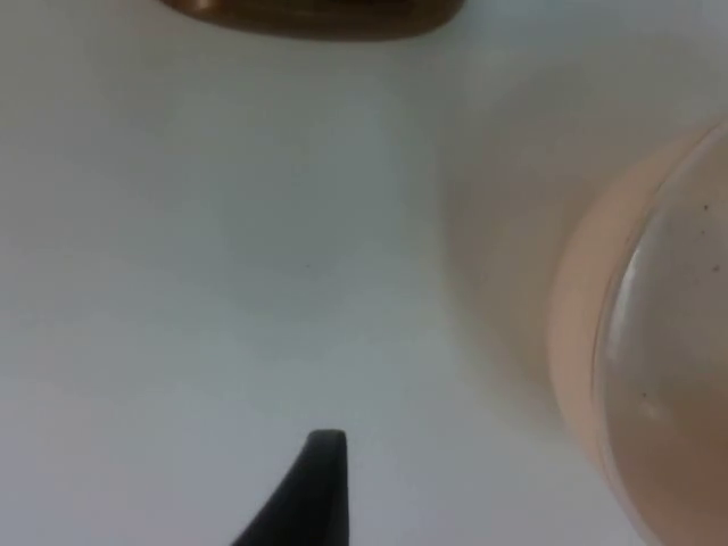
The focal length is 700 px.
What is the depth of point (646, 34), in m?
0.24
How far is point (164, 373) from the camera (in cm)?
21.4
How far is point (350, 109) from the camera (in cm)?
21.5
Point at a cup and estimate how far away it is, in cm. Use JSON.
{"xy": [308, 17], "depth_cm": 18.8}
